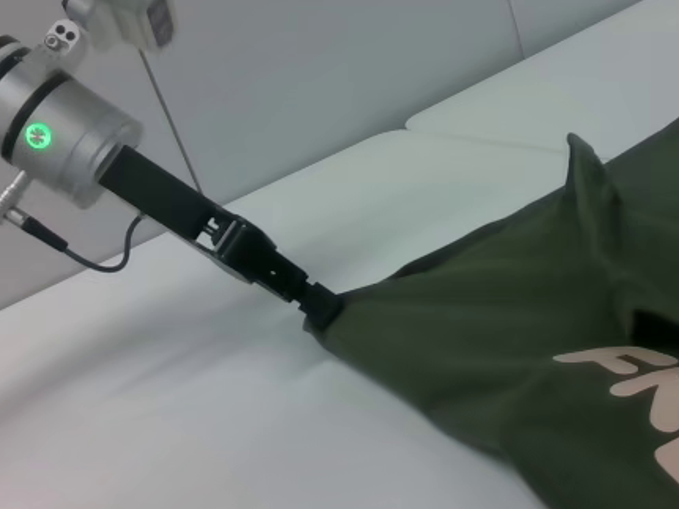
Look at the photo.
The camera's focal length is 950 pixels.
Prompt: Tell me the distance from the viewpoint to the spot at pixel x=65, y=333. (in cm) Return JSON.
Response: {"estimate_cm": 73.9}

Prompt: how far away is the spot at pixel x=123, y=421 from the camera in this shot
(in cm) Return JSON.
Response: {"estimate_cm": 57.6}

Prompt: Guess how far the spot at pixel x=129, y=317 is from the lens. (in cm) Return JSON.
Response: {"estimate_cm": 72.3}

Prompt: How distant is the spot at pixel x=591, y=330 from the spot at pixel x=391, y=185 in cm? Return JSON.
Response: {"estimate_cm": 34.6}

